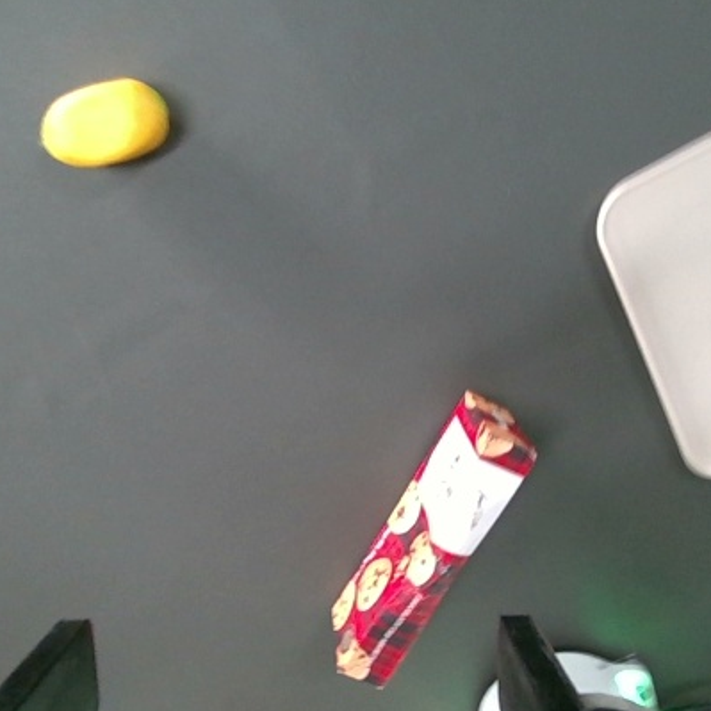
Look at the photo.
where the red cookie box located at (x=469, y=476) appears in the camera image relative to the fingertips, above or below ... Above.
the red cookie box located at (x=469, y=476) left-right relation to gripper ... Right.
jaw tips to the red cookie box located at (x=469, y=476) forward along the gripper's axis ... 32.7 centimeters.
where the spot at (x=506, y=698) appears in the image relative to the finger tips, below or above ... Below.
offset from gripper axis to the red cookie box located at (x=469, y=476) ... Right: 10.5 centimeters and down: 5.9 centimeters.
